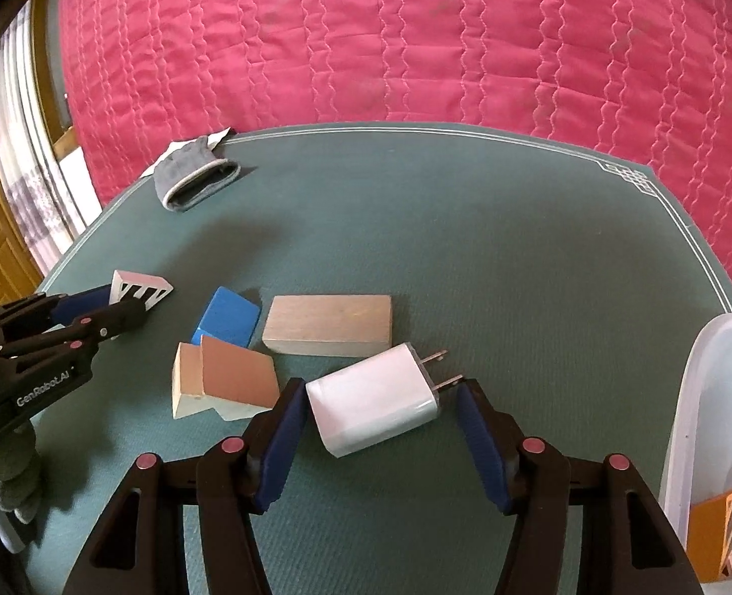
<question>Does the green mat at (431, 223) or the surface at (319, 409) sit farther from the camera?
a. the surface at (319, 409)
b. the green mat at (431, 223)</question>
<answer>b</answer>
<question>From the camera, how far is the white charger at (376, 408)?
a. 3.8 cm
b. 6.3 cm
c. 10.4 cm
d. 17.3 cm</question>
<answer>c</answer>
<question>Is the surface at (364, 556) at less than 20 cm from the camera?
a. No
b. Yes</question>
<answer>b</answer>
